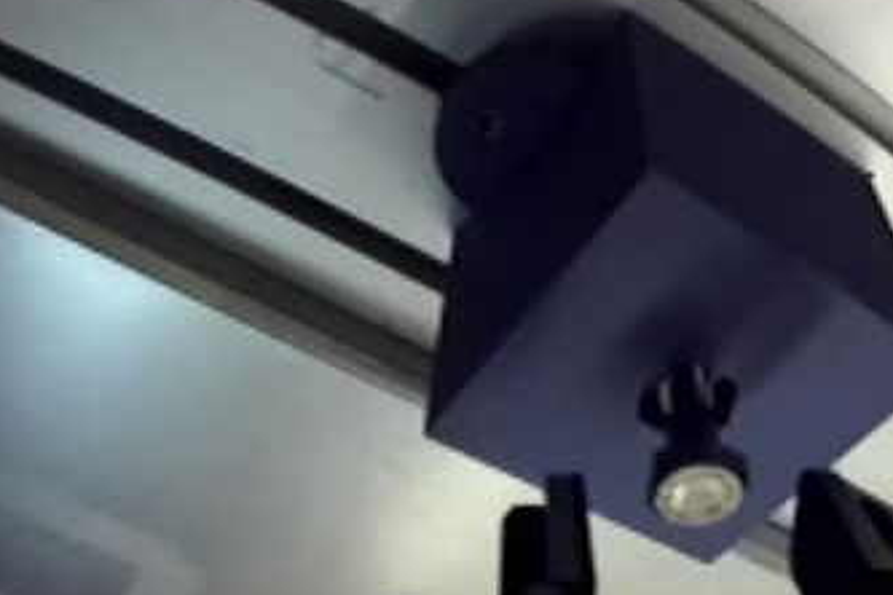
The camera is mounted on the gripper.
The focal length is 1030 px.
Tell me if the blue block at [677, 237] is wider than 10 inches.

No.

Report the depth value at the blue block at [677, 237]. (Unit: inches)

6.7 inches.

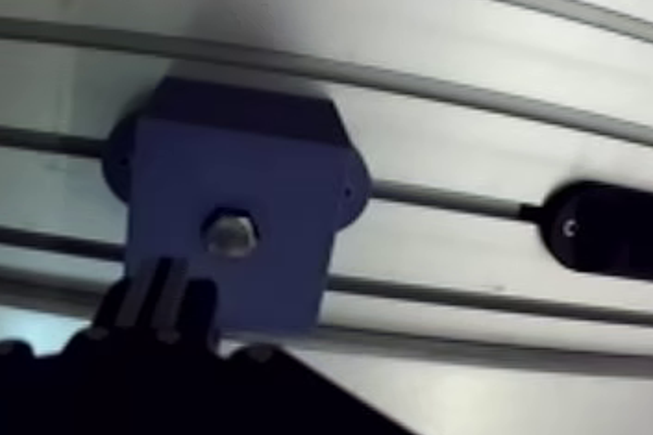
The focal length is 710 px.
Report the depth value at the bolt at [232, 237]. (Unit: inches)

9.8 inches.

